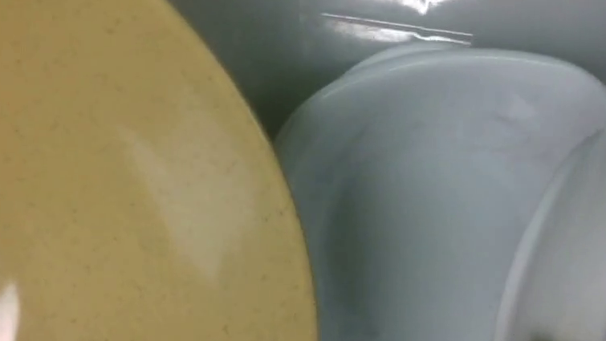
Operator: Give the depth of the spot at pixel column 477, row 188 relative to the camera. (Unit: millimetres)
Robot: Approx. 223 mm.
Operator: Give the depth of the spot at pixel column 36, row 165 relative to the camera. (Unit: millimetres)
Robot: Approx. 185 mm.
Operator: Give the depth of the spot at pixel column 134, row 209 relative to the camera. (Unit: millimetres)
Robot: Approx. 180 mm.
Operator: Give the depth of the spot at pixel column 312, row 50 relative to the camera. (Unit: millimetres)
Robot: Approx. 260 mm.
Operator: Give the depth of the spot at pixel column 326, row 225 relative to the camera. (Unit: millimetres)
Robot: Approx. 216 mm.
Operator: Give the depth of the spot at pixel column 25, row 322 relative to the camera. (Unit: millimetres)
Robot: Approx. 200 mm.
